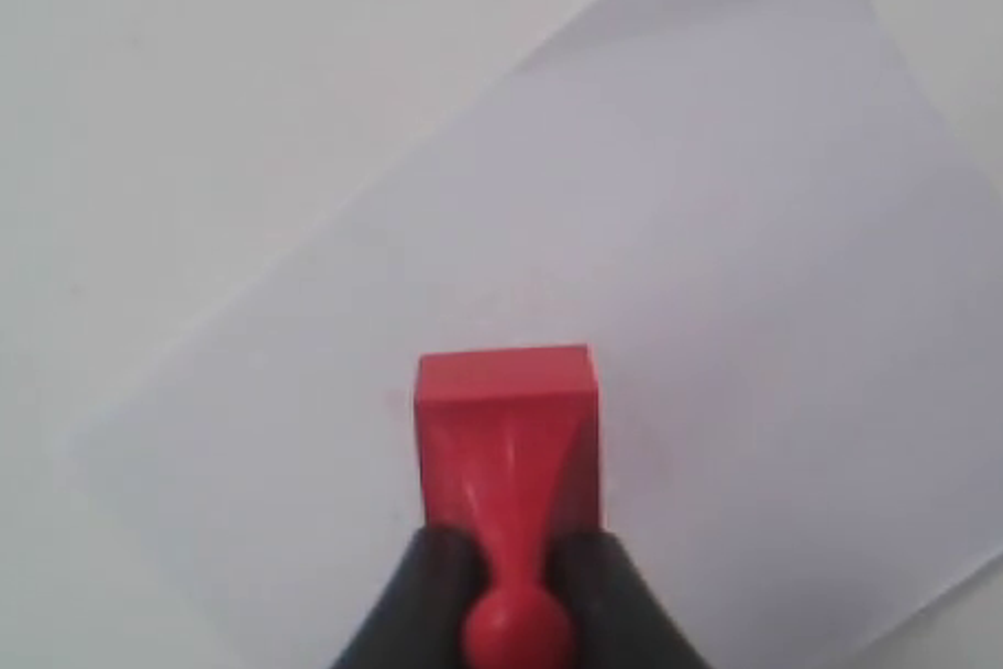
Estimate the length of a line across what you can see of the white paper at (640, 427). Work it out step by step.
True size ≈ 10.7 cm
Edges: (420, 144), (825, 665)
Size in pixels = sqrt((825 - 420)^2 + (665 - 144)^2) = 660 px
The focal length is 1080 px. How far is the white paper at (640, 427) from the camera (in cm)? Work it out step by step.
Depth = focal length * true size / size in pixels = 1080 * 10.7 / 660 = 17.5 cm
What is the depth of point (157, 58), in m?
0.169
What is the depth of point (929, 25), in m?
0.161
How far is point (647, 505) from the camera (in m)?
0.176
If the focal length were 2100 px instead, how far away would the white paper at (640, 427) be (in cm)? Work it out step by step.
Depth = focal length * true size / size in pixels = 2100 * 10.7 / 660 = 34.0 cm
